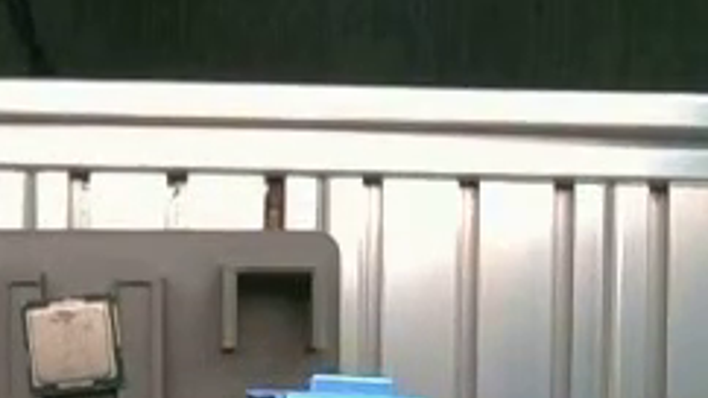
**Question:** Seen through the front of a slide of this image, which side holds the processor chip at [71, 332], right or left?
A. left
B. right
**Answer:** A

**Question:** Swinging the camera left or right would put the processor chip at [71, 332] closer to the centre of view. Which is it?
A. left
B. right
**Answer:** A

